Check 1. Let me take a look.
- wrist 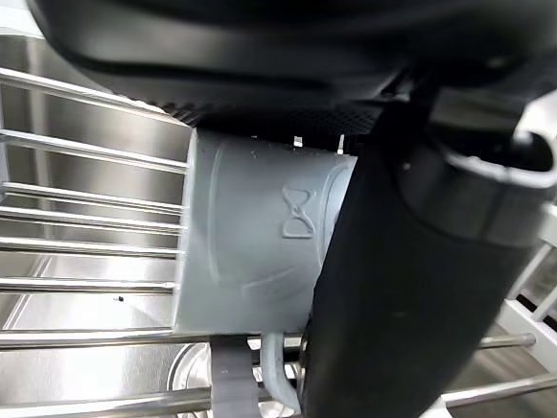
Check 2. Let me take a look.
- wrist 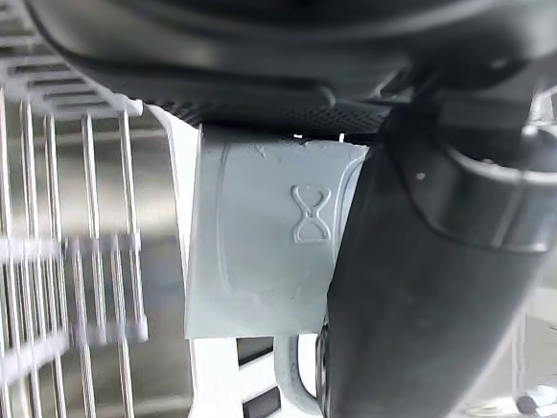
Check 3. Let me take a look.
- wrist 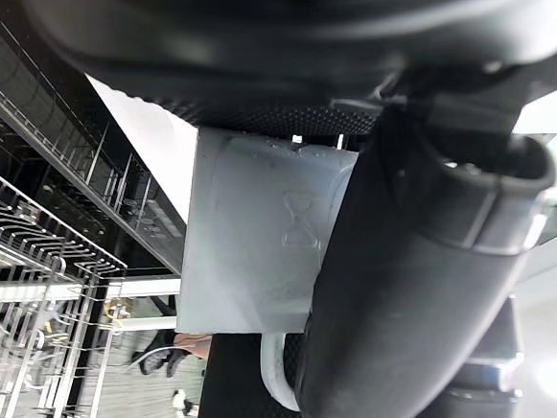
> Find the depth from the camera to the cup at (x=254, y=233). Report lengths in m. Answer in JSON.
{"estimate_m": 0.079}
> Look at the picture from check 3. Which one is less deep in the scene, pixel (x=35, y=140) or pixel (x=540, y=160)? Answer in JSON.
{"estimate": "pixel (x=540, y=160)"}
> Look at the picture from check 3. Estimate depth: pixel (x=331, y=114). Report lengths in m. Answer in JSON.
{"estimate_m": 0.067}
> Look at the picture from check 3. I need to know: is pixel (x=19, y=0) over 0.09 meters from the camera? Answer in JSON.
{"estimate": true}
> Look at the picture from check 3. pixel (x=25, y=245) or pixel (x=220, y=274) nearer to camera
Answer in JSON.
{"estimate": "pixel (x=220, y=274)"}
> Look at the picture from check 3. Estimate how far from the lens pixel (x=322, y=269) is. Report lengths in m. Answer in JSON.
{"estimate_m": 0.071}
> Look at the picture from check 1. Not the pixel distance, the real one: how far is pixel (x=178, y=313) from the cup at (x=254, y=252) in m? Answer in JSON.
{"estimate_m": 0.026}
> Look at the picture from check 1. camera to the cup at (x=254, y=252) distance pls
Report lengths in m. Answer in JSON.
{"estimate_m": 0.074}
